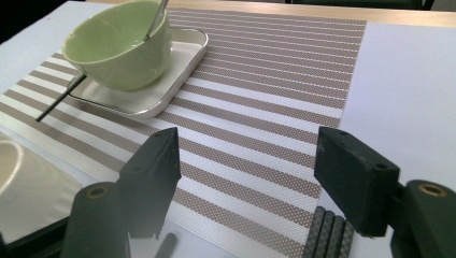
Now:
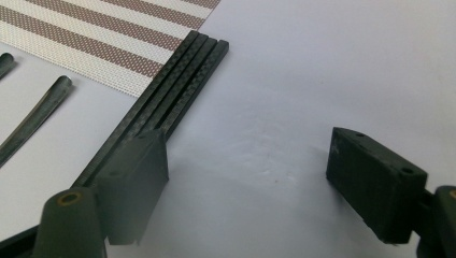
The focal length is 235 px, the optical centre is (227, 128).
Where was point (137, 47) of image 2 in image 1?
[271, 222]
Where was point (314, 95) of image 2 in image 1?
out of view
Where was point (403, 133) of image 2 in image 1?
out of view
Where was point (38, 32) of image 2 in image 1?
[185, 204]
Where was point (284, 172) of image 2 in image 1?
out of view
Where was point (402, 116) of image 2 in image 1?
out of view
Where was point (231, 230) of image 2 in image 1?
out of view
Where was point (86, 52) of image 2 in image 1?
[230, 227]
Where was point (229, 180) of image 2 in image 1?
out of view
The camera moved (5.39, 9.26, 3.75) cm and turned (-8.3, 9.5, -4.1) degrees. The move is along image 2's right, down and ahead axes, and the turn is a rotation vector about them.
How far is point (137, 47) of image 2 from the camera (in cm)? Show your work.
In image 1: (271, 222)
Lens distortion: small
Corrected for the turn = (271, 222) rotated by (8.3, -9.5, 4.1) degrees = (225, 185)
Parallax in y = 185 - 47 = 138 px
Pixels from centre = 185 - 128 = 57 px
Depth = (focal length · move down - pixels from centre · move ahead) / parallax = (235 · 9.26 - 57 · 3.75) / 138 = (2176.1 - 213.75) / 138 = 1962.35 / 138 = 14.2 cm
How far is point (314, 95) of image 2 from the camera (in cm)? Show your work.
In image 1: out of view, so can't triangulate
Depth by eye ≈ 12.3 cm
